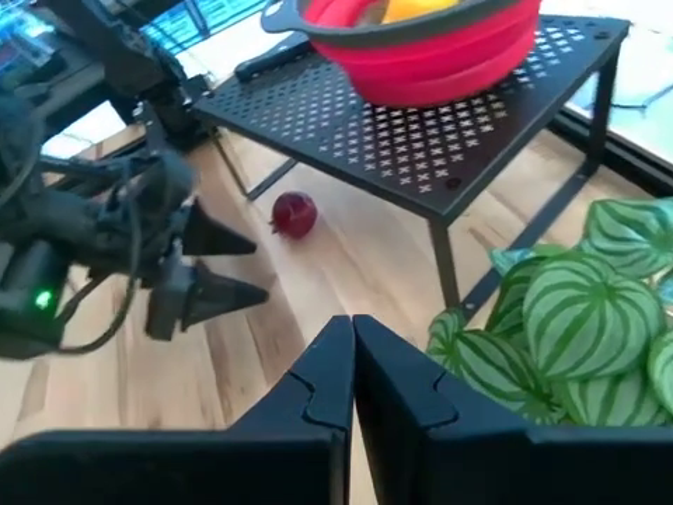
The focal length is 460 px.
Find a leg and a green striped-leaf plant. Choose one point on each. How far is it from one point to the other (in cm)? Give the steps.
Leg: pixel (438, 226), depth ~ 27.6 cm
Green striped-leaf plant: pixel (593, 310), depth ~ 20.4 cm
Gap in the image plane ~ 6.6 cm
Depth gap = 27.6 - 20.4 = 7.2 cm
Total distance = sqrt(gap in the image plane**2 + depth gap**2) = sqrt(6.6**2 + 7.2**2) = 9.8 cm
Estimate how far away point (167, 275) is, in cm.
32.7
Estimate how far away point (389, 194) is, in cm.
29.4
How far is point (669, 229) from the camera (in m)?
0.205
